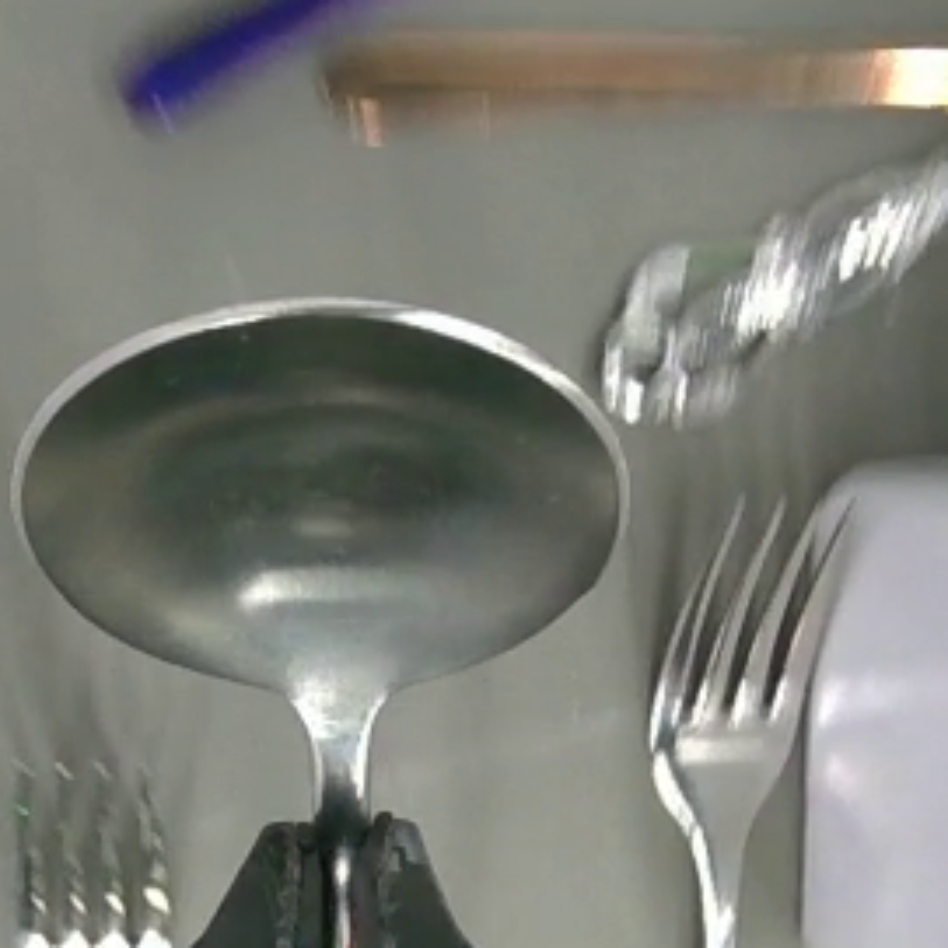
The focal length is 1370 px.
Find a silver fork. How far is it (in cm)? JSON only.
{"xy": [92, 939], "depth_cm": 24.0}
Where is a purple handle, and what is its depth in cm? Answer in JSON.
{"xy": [250, 33], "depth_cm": 20.0}
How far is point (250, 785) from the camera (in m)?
0.23
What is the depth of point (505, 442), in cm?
13.2
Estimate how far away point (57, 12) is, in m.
0.20
